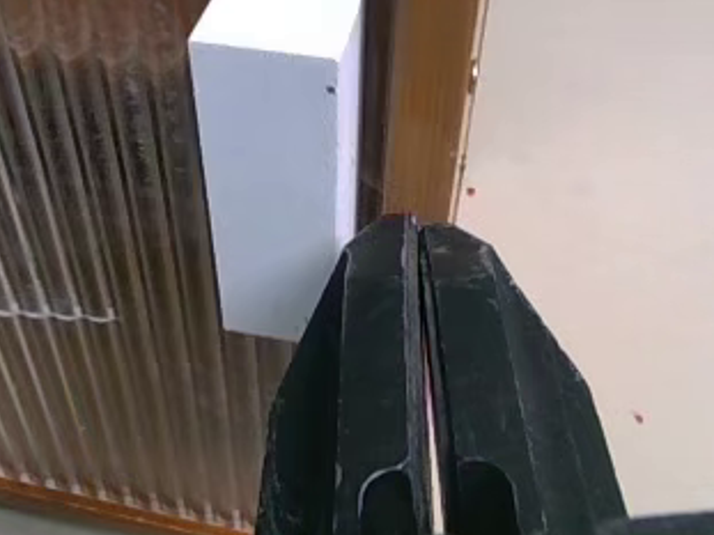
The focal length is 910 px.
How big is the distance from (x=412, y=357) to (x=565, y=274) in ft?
0.623

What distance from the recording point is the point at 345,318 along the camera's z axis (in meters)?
0.088

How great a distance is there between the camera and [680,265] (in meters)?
0.273

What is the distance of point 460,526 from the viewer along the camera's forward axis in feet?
0.246

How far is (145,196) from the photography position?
0.433 ft

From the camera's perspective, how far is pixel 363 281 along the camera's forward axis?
9.4 cm

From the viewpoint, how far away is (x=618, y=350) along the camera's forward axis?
251mm

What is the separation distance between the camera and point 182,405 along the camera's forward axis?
16.8cm

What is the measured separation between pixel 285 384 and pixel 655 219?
0.736ft

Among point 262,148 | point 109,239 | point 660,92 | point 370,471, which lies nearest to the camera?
point 370,471

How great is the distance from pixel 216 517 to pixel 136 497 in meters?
0.019

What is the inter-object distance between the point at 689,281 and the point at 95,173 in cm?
19.4

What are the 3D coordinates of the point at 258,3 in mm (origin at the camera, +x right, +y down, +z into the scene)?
(-11, -29, 97)

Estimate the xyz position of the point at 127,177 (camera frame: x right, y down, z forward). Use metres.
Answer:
(-0.034, -0.013, 0.130)

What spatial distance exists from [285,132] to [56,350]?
0.280ft

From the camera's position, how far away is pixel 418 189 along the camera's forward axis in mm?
120

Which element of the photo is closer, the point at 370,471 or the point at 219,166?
the point at 370,471

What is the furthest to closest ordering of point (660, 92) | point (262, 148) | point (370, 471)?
point (660, 92) > point (262, 148) > point (370, 471)

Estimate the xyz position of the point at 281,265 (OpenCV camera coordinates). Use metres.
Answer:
(-0.010, 0.000, 0.114)

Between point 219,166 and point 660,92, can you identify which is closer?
point 219,166

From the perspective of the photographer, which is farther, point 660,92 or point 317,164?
point 660,92

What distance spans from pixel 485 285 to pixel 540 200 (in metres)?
0.198

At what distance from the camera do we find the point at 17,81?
12.1cm
